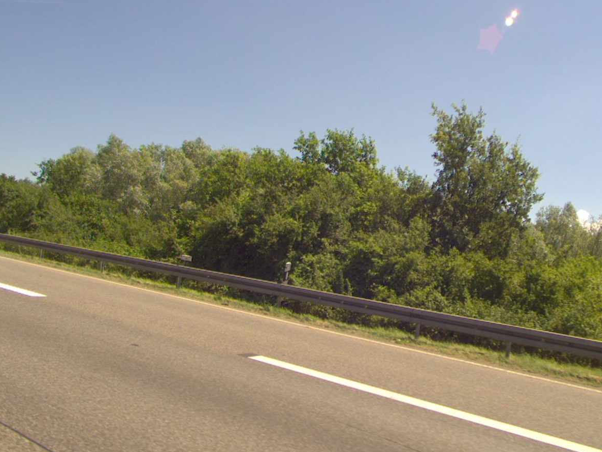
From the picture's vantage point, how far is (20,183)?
3130 cm

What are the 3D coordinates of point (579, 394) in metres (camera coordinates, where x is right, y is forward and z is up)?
(4.29, 7.25, -2.49)

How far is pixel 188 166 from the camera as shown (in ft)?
178

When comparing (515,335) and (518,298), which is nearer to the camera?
(515,335)

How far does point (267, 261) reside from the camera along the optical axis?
17331mm

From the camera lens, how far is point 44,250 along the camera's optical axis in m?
20.5

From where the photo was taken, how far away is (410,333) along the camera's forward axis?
12.4 meters

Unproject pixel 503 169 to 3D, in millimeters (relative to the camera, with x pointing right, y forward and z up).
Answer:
(7428, 18107, 2033)

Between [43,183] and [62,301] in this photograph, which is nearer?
[62,301]

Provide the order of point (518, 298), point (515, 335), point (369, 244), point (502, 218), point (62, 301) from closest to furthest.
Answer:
point (515, 335) < point (62, 301) < point (518, 298) < point (369, 244) < point (502, 218)

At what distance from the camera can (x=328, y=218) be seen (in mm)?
17502

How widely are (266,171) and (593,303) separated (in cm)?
1240

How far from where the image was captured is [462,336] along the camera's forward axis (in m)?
11.8

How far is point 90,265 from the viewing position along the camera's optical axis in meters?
21.8

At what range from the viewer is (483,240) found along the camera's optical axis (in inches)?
626

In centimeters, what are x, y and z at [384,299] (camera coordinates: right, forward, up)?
(227, 1357, -192)

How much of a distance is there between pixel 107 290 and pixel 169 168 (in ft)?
141

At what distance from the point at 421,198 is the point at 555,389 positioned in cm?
1228

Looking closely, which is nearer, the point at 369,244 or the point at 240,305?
the point at 240,305

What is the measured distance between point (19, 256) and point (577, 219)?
60.2 meters

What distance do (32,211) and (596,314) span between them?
27.7 metres

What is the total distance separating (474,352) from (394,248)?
5090 millimetres

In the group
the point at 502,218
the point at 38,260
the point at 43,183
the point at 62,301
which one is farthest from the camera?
the point at 43,183
